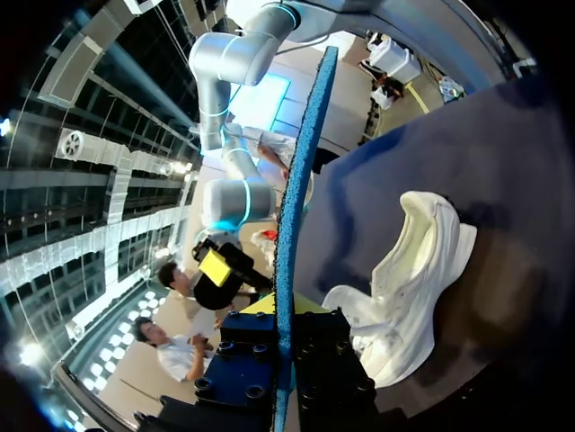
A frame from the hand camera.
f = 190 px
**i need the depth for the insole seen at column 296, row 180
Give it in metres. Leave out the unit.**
0.07

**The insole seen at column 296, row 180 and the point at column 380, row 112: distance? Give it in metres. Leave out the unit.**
2.74

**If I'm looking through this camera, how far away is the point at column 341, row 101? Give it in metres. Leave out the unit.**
2.11

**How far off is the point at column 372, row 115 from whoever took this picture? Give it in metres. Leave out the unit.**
2.12

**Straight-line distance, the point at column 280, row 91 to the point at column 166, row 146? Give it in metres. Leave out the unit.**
5.14

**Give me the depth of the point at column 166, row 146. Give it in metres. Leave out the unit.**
4.90

